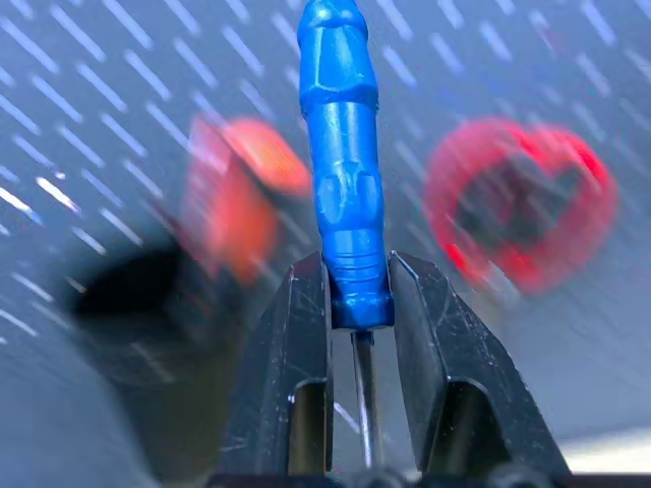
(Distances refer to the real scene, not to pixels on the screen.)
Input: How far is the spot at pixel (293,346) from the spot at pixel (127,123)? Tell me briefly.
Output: Roughly 7.2 in in a straight line.
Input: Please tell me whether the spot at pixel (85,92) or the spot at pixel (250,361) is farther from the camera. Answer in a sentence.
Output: The spot at pixel (85,92) is more distant.
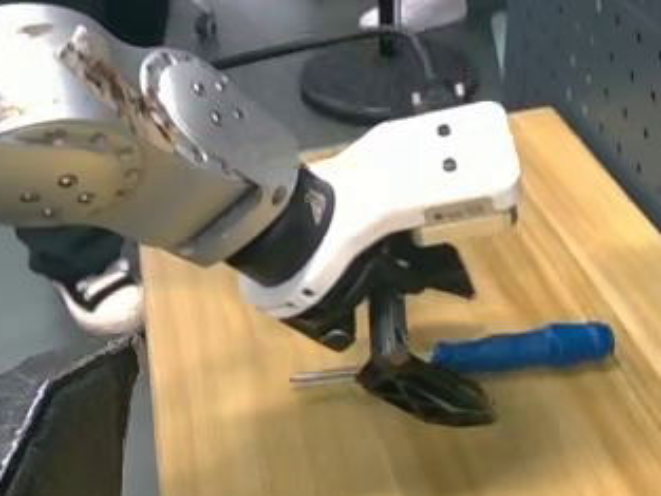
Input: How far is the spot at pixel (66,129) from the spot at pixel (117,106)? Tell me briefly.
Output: Roughly 0.8 in in a straight line.
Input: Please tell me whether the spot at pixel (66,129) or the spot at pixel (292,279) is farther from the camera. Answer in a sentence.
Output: The spot at pixel (292,279) is more distant.
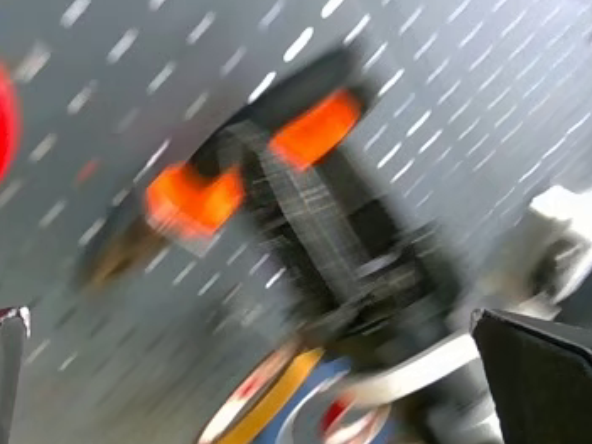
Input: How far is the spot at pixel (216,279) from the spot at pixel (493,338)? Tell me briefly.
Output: Roughly 10.6 in in a straight line.
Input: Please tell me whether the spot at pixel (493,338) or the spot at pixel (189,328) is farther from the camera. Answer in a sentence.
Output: The spot at pixel (189,328) is more distant.
